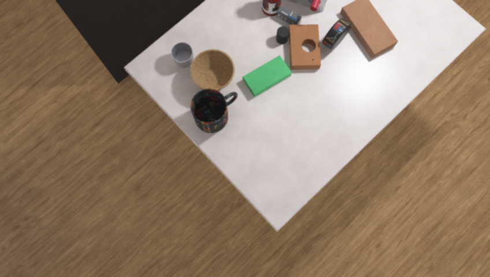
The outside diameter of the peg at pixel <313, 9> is 20 mm.
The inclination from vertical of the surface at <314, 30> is 90°.
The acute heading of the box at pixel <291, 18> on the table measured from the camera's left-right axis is 33°.
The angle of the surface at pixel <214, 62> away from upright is 36°.
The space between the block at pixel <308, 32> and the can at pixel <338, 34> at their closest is 8 mm.
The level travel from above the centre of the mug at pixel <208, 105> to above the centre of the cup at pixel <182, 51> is 185 mm.
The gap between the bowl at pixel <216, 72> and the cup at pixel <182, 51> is 13 mm.
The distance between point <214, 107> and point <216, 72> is 99 mm.
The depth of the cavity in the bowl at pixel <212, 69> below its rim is 52 mm.
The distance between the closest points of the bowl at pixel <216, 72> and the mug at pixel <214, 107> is 8 mm.
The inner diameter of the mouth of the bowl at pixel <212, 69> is 109 mm.
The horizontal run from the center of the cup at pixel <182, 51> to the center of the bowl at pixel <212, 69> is 100 mm.
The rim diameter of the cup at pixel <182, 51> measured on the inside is 56 mm.
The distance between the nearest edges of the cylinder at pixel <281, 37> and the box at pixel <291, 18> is 34 mm.
